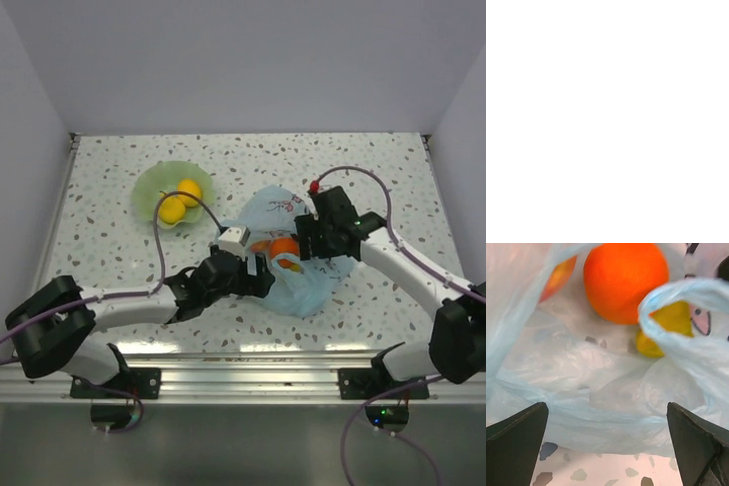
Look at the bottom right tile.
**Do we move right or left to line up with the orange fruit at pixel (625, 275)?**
Right.

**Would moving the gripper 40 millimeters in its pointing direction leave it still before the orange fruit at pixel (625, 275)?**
Yes.

